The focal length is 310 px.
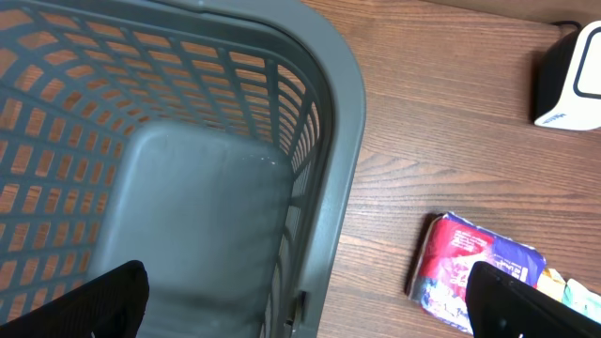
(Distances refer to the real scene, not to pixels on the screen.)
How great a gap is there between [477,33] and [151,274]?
58.8 cm

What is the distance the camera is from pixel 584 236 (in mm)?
428

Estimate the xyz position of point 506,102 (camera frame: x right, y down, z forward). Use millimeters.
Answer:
(306, -101, 453)

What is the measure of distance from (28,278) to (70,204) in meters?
0.081

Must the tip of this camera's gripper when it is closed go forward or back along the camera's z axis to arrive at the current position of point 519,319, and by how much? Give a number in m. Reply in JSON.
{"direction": "back", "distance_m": 0.028}

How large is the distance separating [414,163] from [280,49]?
0.318 meters

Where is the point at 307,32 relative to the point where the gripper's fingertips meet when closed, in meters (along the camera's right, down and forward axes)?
(0.004, -0.109, 0.072)

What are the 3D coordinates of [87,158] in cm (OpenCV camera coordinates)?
(-25.1, -1.4, 35.3)

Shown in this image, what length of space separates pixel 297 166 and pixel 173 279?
0.225m

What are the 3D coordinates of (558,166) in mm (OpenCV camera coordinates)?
(374, -5, 441)

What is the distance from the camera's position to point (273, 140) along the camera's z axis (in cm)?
38.6

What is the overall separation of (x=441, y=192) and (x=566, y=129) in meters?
0.207

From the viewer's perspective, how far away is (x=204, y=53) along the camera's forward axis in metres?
0.223

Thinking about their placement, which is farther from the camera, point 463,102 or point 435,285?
point 463,102

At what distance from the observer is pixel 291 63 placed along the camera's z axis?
0.190 m

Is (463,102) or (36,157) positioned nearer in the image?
(36,157)

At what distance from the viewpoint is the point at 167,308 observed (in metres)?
0.391

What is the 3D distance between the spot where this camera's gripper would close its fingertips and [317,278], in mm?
59

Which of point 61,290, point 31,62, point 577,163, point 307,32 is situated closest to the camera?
point 307,32

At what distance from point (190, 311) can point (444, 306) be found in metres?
0.318

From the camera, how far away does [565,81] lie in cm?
38.8

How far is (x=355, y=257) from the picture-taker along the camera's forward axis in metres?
0.426

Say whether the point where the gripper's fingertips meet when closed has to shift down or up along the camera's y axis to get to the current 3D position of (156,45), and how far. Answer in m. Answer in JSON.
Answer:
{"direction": "up", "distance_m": 0.129}

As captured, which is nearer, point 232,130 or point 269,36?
point 269,36

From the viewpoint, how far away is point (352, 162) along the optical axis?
155mm

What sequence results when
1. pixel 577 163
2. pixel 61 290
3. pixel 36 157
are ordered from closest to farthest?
1. pixel 36 157
2. pixel 61 290
3. pixel 577 163

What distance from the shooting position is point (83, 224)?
0.367 meters
